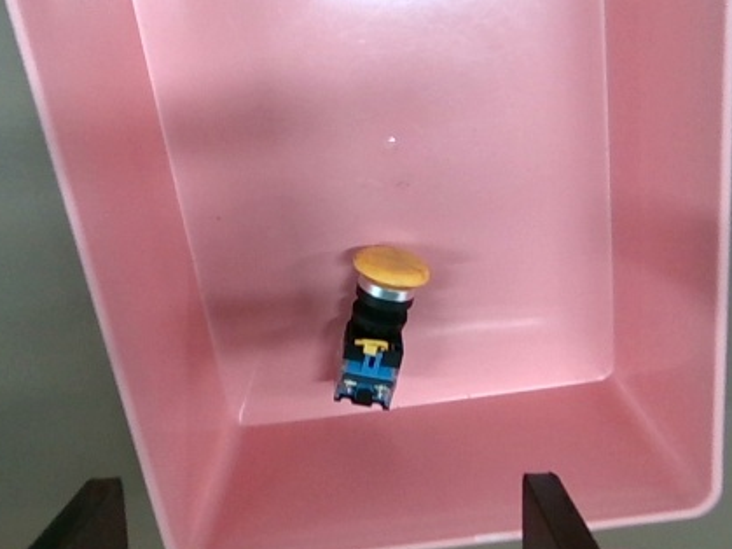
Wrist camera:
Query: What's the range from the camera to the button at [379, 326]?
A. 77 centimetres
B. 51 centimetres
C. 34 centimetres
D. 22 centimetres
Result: C.
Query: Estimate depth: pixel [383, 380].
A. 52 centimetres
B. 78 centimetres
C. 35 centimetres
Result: C.
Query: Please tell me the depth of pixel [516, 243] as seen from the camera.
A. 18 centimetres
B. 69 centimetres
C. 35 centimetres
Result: C.
